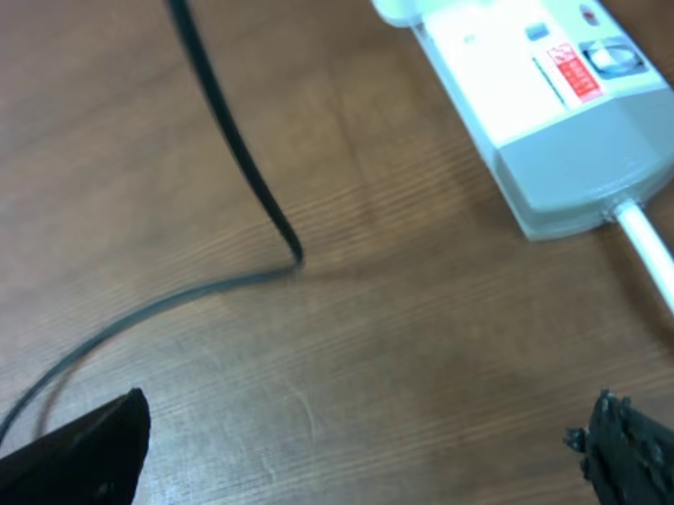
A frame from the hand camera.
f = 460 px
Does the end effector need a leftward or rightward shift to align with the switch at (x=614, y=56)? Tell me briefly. Right.
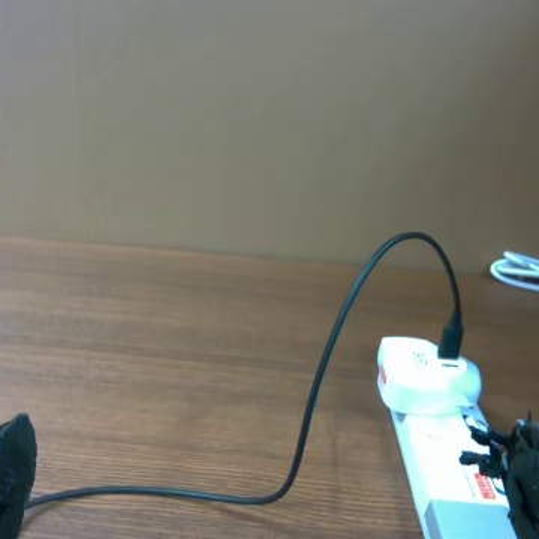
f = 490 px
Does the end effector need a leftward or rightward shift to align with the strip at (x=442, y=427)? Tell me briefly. Right.
